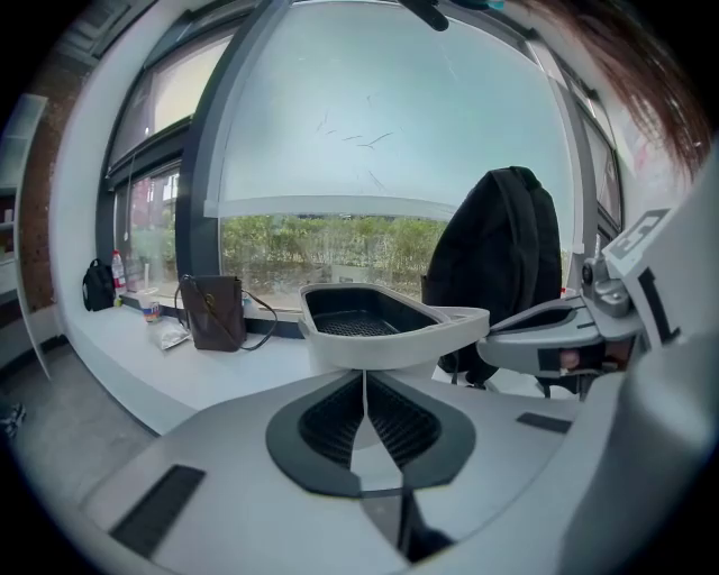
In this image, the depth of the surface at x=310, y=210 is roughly 17.5 inches.
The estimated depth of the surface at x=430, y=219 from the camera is 18.6 inches.
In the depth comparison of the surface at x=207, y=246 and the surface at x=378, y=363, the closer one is the surface at x=378, y=363.
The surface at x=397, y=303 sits 10.9 inches from the camera.
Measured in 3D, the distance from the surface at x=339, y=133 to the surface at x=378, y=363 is 22.7 inches.
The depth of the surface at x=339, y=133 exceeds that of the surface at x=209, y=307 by 2.4 inches.
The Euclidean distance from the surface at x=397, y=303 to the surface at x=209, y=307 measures 17.1 inches.
